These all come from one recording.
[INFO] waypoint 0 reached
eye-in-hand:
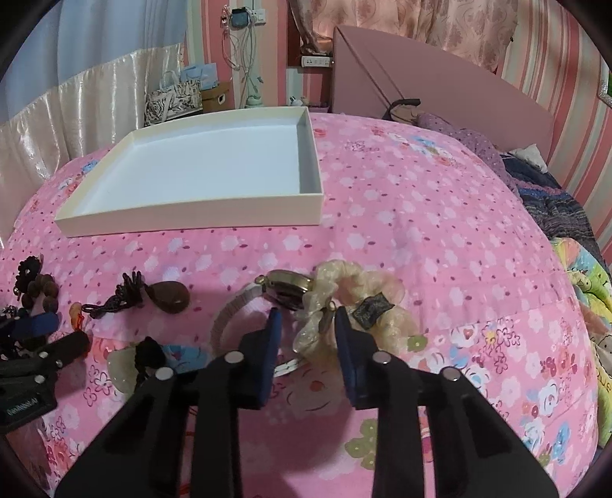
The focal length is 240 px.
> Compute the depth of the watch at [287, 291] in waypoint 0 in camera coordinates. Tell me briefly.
I'd estimate 0.134 meters.
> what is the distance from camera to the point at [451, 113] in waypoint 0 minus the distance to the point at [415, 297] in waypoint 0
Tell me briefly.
0.847 meters more distance.
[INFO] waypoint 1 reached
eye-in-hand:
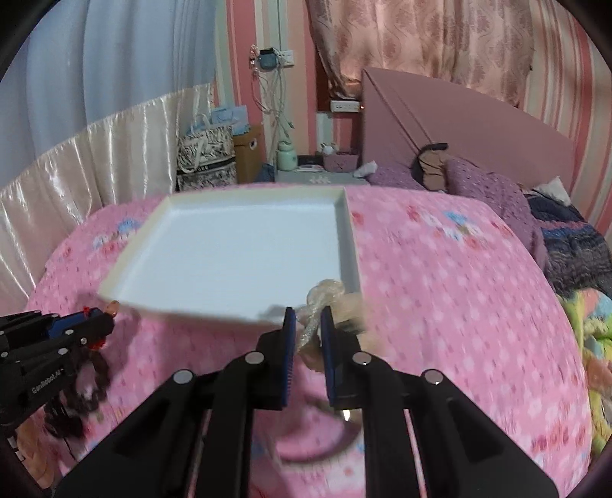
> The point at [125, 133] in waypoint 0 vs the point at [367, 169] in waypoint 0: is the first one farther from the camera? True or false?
true
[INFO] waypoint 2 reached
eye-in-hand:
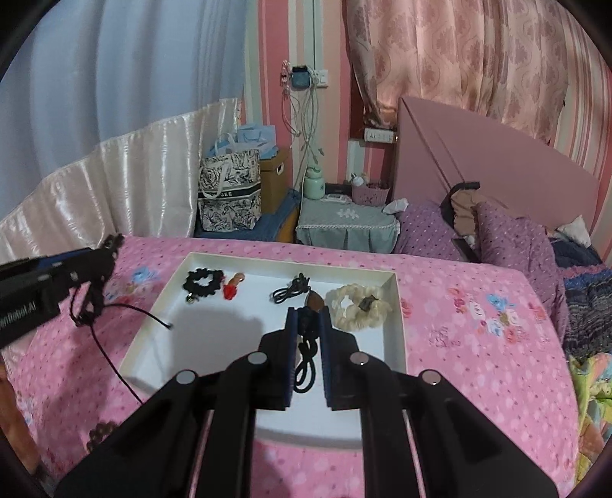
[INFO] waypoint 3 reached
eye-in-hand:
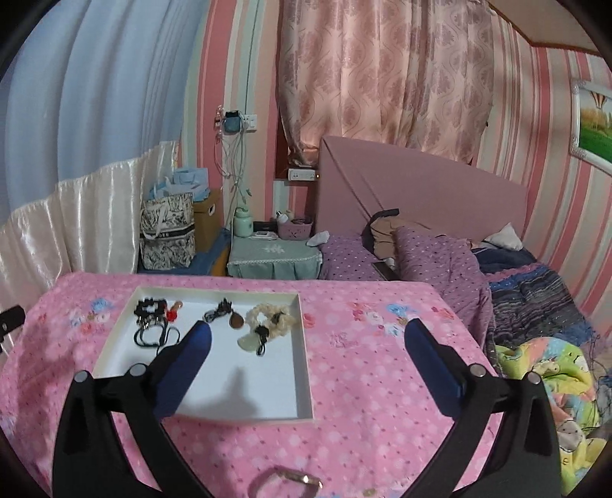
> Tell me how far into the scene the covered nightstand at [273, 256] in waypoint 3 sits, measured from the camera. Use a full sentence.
The camera is 1.138 meters from the covered nightstand at [273, 256] in waypoint 3.
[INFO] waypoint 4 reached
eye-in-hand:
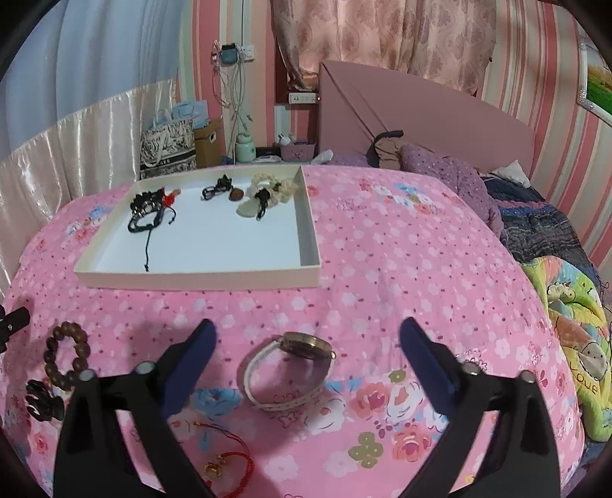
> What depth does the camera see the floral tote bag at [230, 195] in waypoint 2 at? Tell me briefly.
Its depth is about 0.860 meters.
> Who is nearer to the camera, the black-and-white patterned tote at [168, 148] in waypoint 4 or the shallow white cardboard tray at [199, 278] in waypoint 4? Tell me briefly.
The nearer one is the shallow white cardboard tray.
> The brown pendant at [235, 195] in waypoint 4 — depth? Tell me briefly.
Somewhere near 0.364 meters.
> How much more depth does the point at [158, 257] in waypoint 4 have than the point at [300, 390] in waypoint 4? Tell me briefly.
Looks like 0.098 meters.
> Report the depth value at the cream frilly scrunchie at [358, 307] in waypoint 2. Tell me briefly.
Its depth is about 0.303 meters.
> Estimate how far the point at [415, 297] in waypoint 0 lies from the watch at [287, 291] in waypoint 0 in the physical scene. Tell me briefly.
It's about 0.094 meters.
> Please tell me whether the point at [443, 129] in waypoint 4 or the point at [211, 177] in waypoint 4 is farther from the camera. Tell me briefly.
The point at [443, 129] in waypoint 4, it's more distant.
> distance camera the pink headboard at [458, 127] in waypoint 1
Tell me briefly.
About 0.946 meters from the camera.
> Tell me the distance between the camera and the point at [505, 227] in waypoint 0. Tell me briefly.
That's 0.212 meters.
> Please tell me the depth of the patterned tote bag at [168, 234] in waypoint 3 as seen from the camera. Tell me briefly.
Somewhere near 0.858 meters.
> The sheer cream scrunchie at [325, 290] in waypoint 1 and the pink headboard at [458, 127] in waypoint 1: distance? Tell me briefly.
Approximately 1.339 meters.
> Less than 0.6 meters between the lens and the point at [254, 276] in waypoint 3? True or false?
false
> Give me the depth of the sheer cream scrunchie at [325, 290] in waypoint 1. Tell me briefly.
Depth: 0.132 meters.
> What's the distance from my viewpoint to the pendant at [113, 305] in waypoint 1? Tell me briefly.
That's 0.150 meters.
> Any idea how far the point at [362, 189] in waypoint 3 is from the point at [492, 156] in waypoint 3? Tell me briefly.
That's roughly 1.218 meters.
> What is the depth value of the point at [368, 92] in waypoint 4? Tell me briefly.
Around 1.002 meters.
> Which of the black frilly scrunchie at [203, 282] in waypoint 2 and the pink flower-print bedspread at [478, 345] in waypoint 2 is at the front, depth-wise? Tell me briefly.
It's the pink flower-print bedspread.
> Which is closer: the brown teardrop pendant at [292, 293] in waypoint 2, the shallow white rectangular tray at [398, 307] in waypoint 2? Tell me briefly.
The shallow white rectangular tray.
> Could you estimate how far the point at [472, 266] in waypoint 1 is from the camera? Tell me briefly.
Looks like 0.264 meters.
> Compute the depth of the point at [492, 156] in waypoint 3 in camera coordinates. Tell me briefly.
Somewhere near 1.303 meters.
